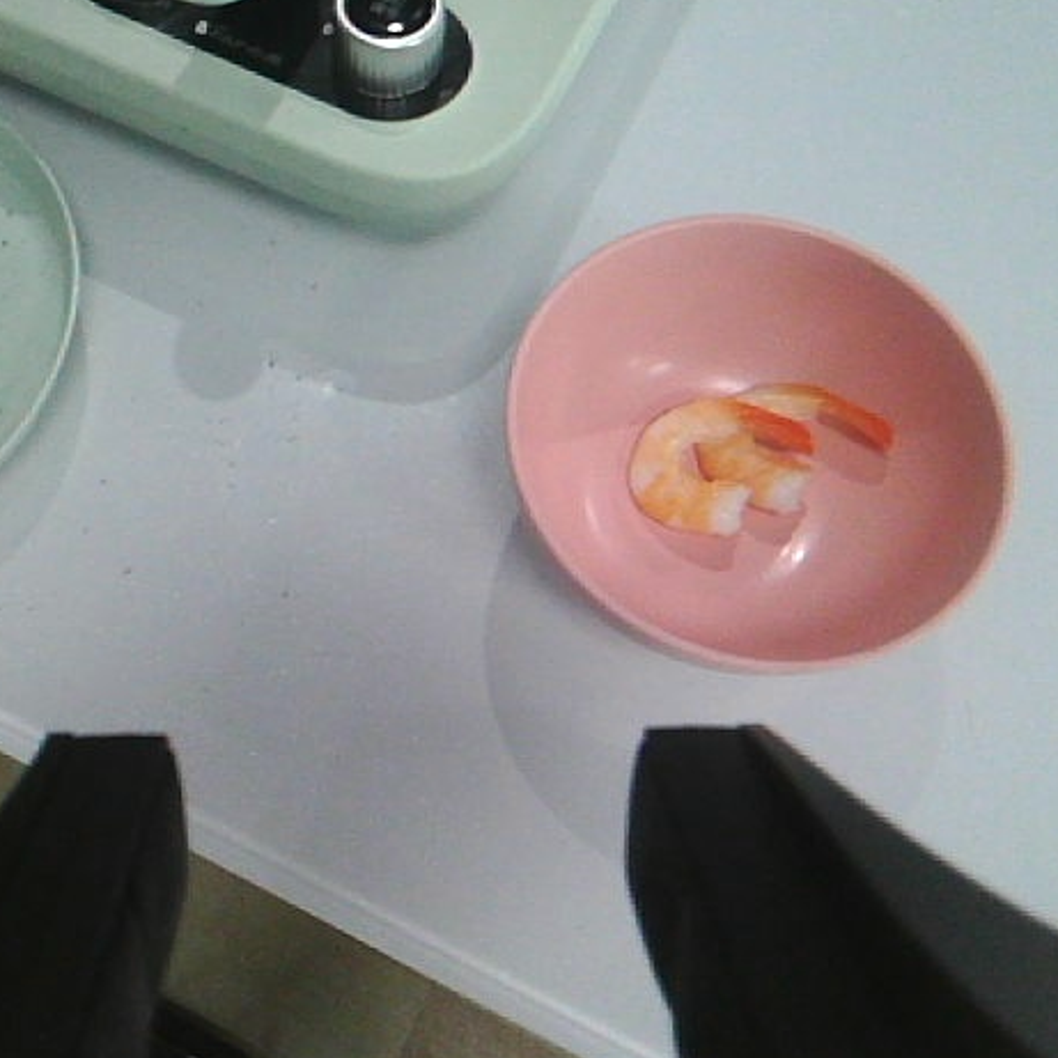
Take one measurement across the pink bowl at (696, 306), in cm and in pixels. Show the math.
Real span ≈ 13.3 cm
Edges: (510, 442), (1006, 442)
Span in the image = 1006 - 510 = 496 px
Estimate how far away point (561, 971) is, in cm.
30.5
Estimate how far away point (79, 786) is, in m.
0.105
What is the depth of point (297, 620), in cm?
34.0
